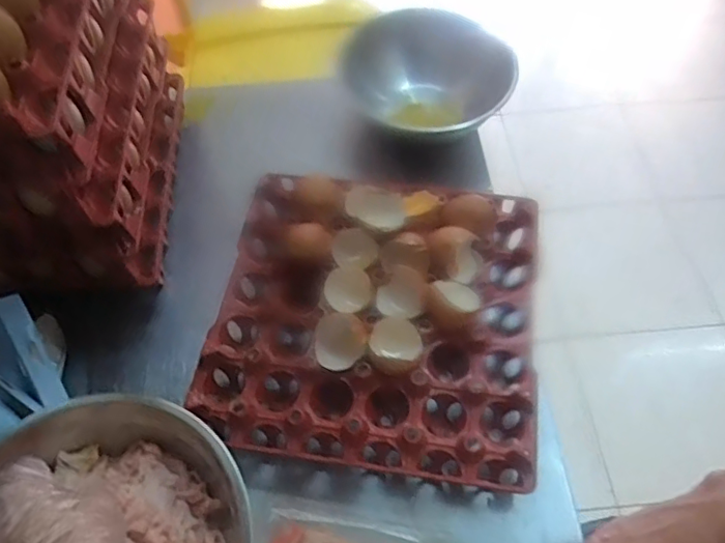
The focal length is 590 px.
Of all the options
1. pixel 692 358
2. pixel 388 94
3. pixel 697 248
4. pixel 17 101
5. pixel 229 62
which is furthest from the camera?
pixel 697 248

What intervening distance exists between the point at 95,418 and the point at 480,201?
0.38m

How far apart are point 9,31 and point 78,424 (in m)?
0.29

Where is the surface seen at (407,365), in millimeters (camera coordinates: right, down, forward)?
(37, 76, 480)

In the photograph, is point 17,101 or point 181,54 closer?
point 17,101

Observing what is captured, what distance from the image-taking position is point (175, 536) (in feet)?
1.43

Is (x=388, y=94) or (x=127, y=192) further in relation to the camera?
(x=388, y=94)

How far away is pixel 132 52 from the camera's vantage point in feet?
1.89

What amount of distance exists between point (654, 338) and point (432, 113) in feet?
3.61

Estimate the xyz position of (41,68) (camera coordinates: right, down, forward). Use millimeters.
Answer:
(-225, -142, 414)

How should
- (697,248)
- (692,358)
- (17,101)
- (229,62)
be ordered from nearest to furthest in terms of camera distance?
(17,101) < (229,62) < (692,358) < (697,248)

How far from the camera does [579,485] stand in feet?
5.12

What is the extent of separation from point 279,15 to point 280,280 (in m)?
0.64

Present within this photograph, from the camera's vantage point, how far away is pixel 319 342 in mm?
506

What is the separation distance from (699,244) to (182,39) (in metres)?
1.51

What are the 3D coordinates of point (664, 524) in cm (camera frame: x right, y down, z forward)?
(18.1, 15.2, 35.4)

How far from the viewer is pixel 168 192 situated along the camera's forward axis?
0.63 meters

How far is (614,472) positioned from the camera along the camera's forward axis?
1570 mm

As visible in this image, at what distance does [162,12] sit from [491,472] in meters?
1.36

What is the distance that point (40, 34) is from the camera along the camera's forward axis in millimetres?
422

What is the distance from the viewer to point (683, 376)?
153.9 cm

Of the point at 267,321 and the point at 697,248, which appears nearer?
the point at 267,321

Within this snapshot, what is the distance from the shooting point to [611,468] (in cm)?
156.9
